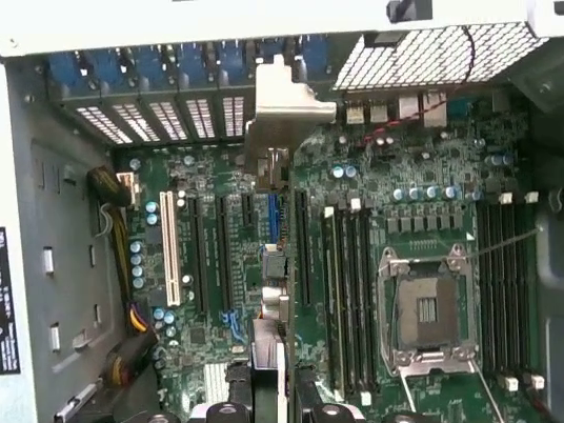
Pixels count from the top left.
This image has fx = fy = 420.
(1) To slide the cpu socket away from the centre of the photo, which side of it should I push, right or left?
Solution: left
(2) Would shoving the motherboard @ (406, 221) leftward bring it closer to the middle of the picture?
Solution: yes
